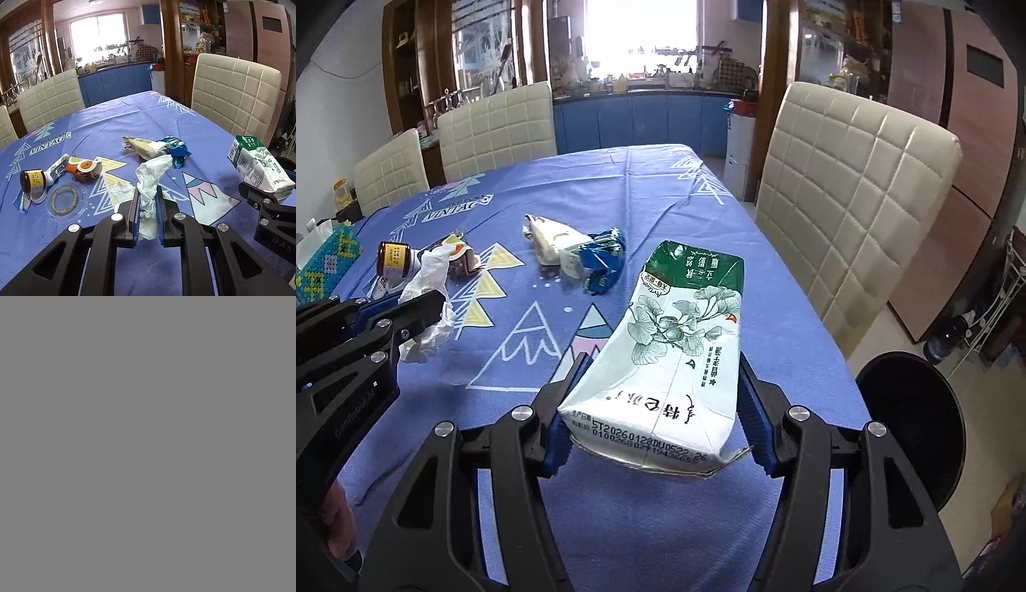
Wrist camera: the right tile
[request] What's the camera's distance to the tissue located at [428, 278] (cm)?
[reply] approx. 11.2 centimeters
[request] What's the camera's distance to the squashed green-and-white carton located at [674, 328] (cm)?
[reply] approx. 10.6 centimeters
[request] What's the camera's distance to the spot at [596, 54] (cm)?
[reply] approx. 226.4 centimeters
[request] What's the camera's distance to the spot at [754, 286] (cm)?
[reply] approx. 23.6 centimeters
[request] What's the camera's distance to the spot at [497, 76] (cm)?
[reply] approx. 108.3 centimeters
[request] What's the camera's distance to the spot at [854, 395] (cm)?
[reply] approx. 15.6 centimeters
